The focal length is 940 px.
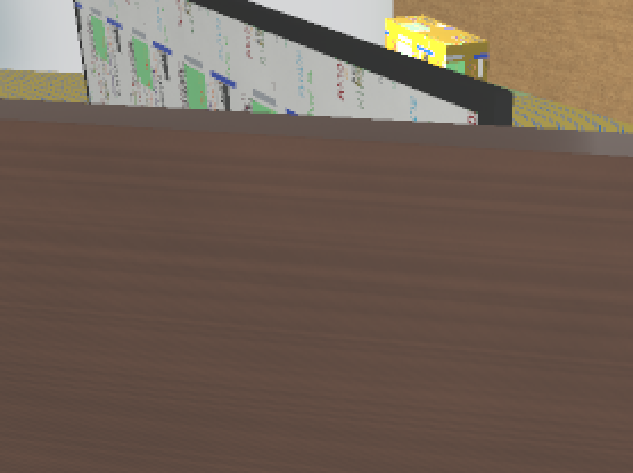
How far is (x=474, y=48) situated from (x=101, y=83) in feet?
1.84

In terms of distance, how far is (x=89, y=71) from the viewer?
0.75 meters

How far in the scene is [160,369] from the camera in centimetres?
30.3

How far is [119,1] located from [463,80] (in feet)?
1.24

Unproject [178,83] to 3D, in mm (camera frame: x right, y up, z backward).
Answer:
(-82, 93, -579)

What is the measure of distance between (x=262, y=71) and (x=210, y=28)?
64 millimetres

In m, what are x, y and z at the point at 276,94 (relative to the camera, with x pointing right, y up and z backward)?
(-0.019, 0.069, -0.460)

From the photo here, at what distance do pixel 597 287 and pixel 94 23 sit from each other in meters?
0.54

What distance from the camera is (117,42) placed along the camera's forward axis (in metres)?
0.67

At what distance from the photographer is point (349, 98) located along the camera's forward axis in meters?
0.40

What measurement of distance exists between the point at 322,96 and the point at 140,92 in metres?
0.26

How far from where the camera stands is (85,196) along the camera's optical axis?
28.4cm

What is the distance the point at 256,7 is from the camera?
18.24 inches

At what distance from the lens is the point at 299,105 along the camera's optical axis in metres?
0.44

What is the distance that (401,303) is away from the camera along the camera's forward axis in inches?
10.61

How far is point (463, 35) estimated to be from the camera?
3.878 ft

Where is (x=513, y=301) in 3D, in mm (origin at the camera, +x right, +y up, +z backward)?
(55, -18, -259)
